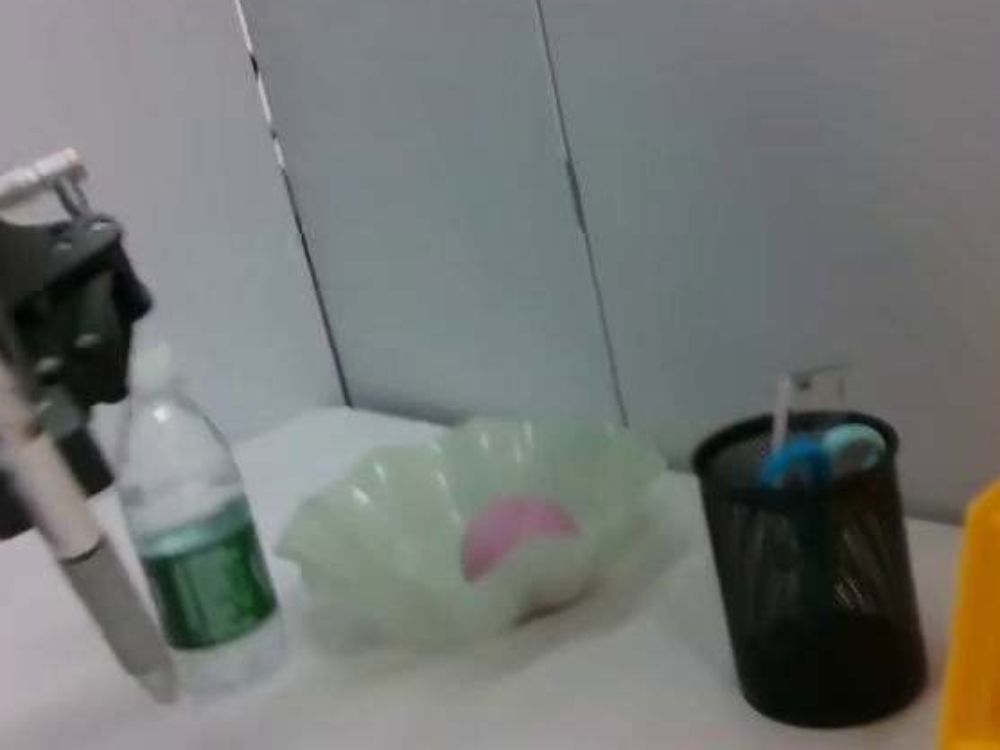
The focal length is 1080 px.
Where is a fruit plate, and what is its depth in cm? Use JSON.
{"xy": [390, 517], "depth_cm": 66.4}
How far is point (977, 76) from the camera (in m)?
0.48
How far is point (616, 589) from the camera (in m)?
0.58
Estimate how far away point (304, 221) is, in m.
1.01
